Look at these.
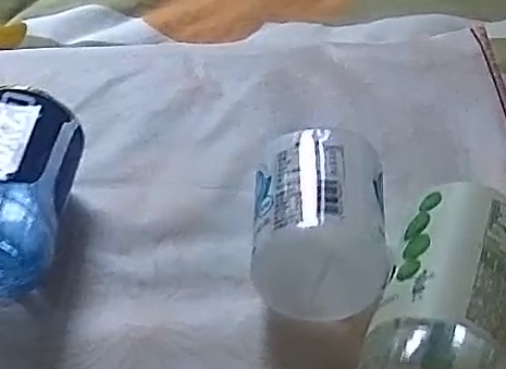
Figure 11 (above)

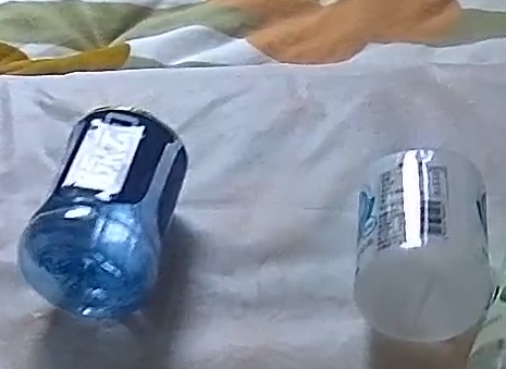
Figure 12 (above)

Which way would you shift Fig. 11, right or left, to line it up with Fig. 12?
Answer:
right
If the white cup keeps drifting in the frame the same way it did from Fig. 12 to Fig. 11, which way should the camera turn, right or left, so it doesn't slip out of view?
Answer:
left
